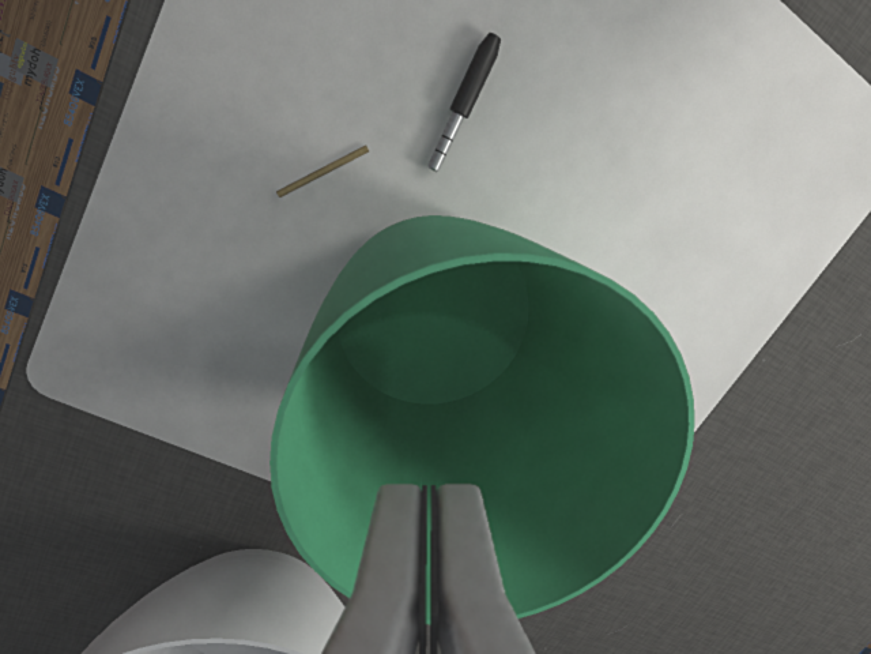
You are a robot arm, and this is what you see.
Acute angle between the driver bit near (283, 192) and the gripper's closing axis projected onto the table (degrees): 26°
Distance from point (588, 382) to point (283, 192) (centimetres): 17.5 centimeters
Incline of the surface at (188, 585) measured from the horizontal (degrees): 69°
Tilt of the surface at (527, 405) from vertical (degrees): 4°
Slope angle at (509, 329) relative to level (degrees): 0°
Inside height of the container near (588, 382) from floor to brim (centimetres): 14.2 centimeters
